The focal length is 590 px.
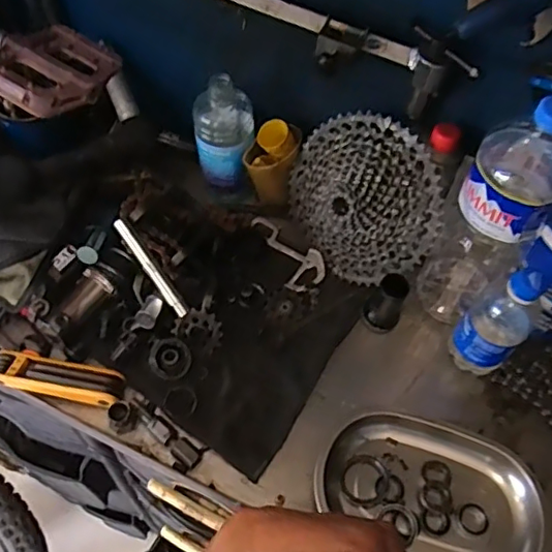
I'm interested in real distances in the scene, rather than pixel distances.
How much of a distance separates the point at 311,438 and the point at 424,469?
0.392 feet

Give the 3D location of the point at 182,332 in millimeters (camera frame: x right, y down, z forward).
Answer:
(-104, 62, 651)

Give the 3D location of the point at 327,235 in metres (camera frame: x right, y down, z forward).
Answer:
(0.061, -0.049, 0.705)

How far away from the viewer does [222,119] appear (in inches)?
27.50

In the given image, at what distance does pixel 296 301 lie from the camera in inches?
27.72

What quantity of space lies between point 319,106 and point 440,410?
0.380m

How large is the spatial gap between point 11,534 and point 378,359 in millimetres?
661

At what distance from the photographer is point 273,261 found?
723 millimetres

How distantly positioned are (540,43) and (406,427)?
38.9 cm

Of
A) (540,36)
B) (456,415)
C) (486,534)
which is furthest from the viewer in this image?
(456,415)

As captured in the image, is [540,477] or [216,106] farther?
[216,106]

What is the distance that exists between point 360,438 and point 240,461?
12.8 cm

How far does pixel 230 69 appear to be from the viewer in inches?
27.45

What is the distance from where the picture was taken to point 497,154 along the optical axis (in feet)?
1.708

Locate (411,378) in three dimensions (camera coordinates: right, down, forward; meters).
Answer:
(0.156, 0.118, 0.673)

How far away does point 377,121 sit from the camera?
64.5 cm

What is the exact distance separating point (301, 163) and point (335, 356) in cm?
23.5

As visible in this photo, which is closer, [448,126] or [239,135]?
[448,126]

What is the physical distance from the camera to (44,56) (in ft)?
1.803

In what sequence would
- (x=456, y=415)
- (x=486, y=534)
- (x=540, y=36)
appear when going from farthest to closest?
(x=456, y=415) > (x=486, y=534) > (x=540, y=36)

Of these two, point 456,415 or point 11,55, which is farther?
point 456,415

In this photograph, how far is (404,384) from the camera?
2.194 ft

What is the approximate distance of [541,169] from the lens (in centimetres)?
55.2
